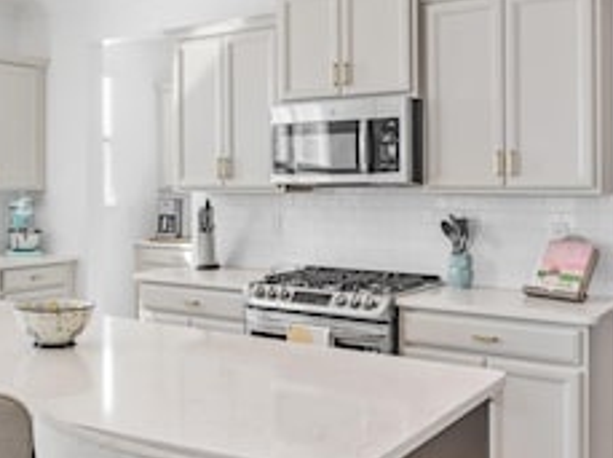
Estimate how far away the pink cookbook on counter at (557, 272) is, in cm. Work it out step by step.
Opposite edges: (571, 234), (553, 300)
True size ~ 29.5 cm
Size in the image = sqrt((571 - 553)**2 + (300 - 234)**2) = 68 px
Focal length ~ 830 px
Depth = focal length * true size / size in the image = 830 * 29.5 / 68 = 360.1 cm
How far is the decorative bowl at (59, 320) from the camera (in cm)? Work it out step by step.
Opposite edges: (15, 309), (94, 309)
True size ~ 23.3 cm
Size in the image = 94 - 15 = 79 px
Depth = focal length * true size / size in the image = 830 * 23.3 / 79 = 244.8 cm
